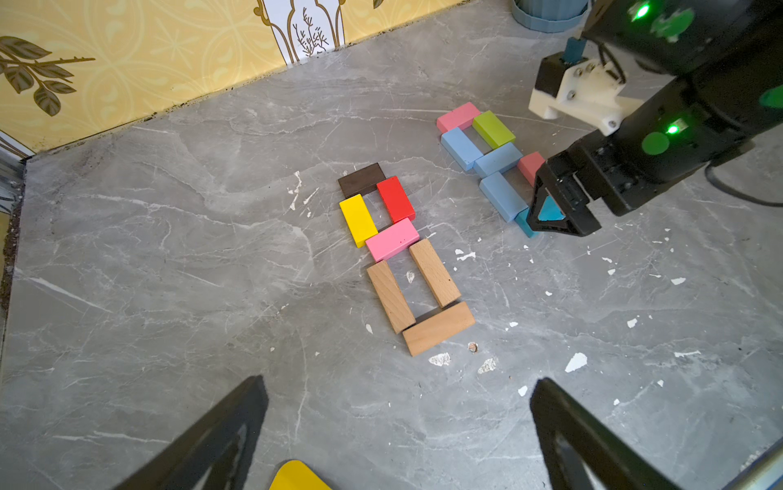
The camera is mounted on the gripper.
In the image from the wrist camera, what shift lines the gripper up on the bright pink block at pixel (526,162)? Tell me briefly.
It needs 6.9 inches to the right and 0.3 inches up.
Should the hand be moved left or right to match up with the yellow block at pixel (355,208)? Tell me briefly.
Confirmed: left.
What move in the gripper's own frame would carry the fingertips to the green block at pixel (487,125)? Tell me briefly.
It needs 5.2 inches to the right, 1.7 inches up and 13.7 inches forward.
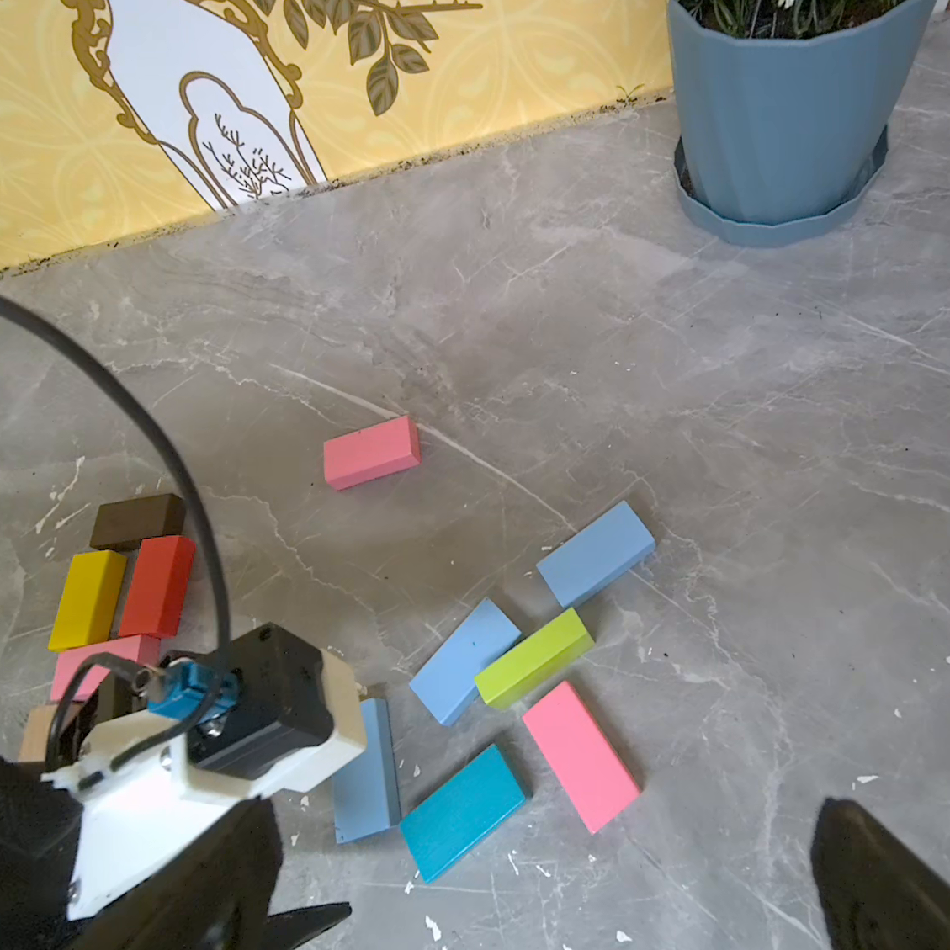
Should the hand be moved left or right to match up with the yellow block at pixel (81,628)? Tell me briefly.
Confirmed: left.
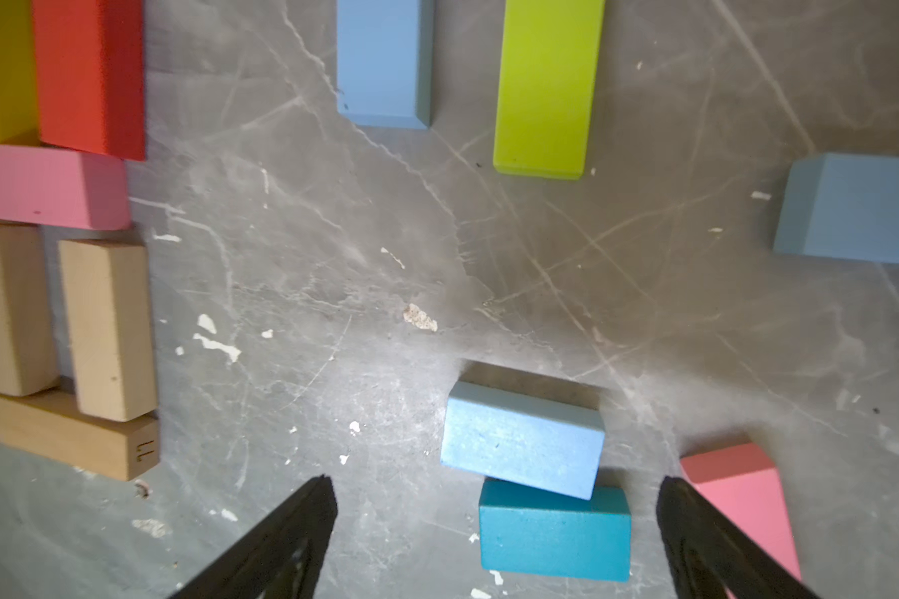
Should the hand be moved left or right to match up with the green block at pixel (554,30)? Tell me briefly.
Confirmed: right.
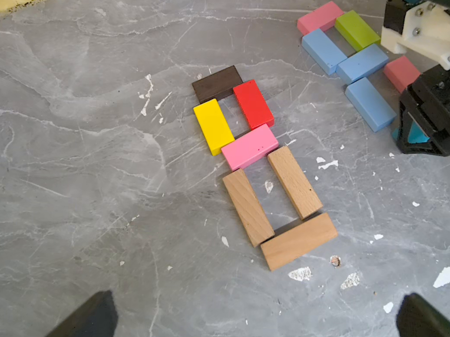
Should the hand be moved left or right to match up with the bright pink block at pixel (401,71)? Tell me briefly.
Confirmed: right.
